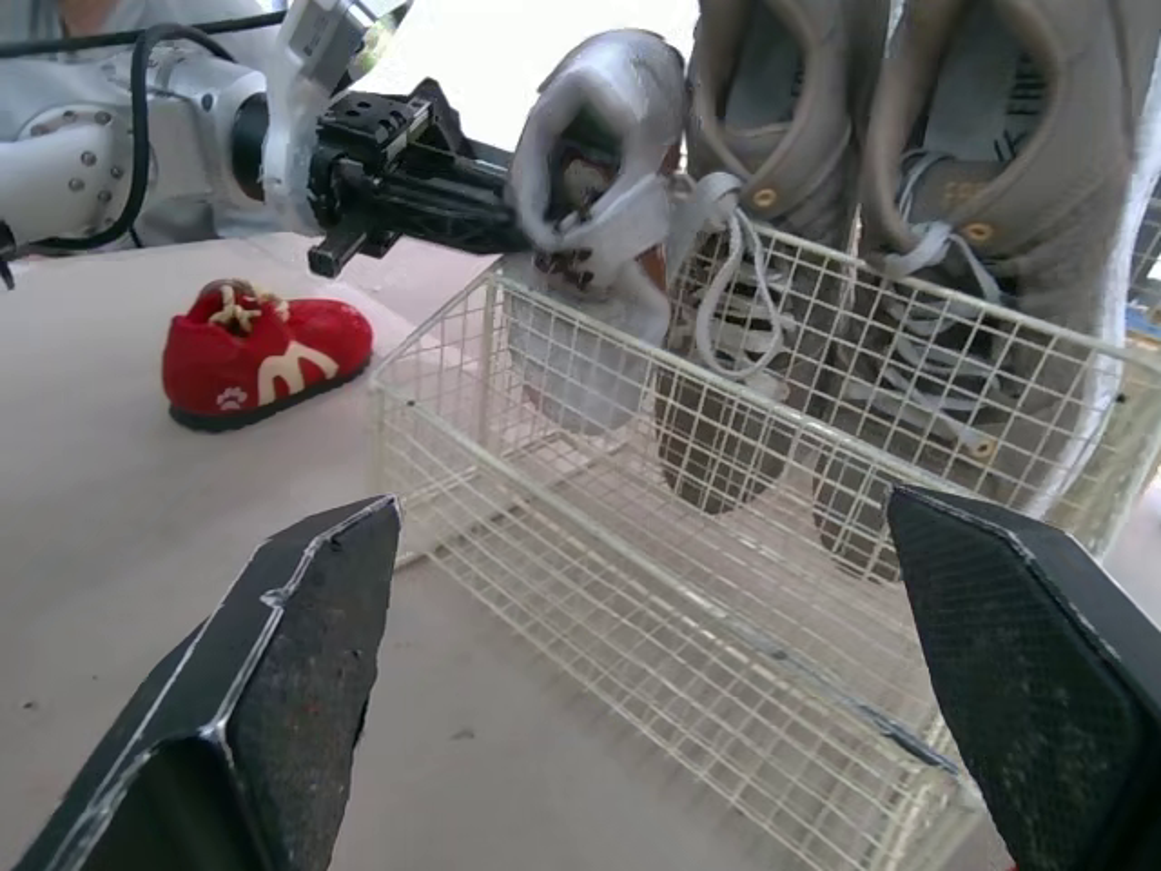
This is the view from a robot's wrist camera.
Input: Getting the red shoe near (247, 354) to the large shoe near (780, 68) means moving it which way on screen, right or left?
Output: Right.
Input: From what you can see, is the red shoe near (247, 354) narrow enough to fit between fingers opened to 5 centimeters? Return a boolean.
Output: False
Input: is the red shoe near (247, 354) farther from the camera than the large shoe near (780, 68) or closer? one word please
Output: Farther.
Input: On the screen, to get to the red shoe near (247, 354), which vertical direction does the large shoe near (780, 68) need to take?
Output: Down.
